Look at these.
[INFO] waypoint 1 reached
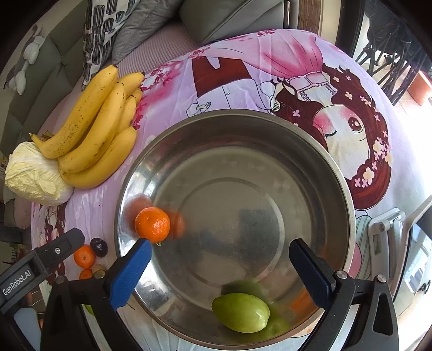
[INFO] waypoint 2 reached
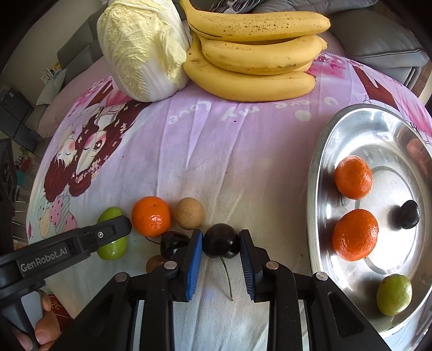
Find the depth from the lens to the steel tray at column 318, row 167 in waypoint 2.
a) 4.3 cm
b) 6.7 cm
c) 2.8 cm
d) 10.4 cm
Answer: d
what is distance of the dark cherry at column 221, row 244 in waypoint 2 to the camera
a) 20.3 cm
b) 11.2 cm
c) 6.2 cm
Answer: b
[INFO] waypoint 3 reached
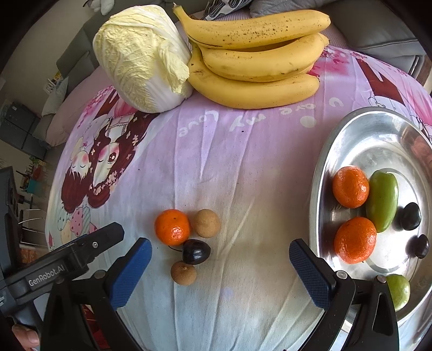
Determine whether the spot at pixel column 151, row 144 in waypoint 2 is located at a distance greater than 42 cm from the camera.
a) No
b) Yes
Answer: a
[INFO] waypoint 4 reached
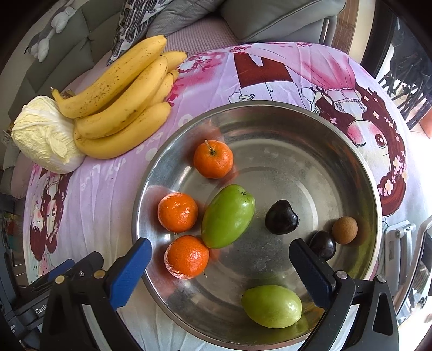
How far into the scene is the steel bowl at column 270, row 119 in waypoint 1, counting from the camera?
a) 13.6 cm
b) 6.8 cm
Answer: a
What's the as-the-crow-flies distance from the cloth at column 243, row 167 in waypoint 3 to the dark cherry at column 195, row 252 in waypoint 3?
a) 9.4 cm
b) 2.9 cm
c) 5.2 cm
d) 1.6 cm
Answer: a
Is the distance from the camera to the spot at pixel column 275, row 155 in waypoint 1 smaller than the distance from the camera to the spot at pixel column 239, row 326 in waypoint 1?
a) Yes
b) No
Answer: b
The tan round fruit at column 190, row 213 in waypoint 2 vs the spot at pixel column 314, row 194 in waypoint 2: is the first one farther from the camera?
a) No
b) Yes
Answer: b
